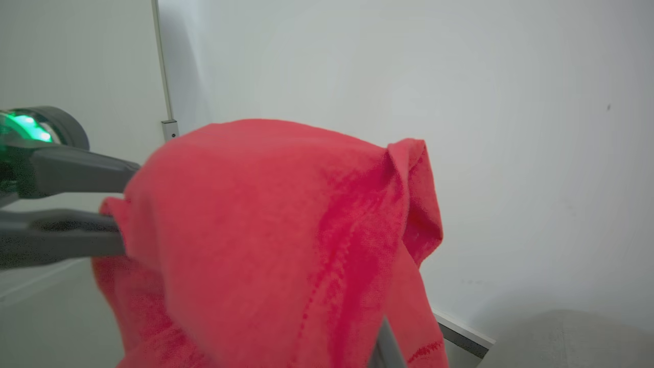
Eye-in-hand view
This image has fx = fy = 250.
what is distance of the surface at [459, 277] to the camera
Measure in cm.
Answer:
56.1
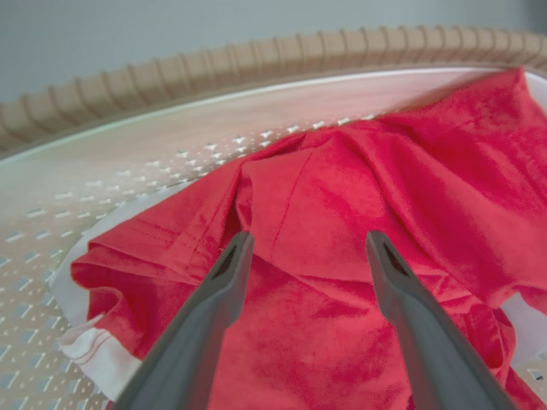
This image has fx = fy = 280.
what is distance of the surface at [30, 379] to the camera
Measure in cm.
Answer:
13.8
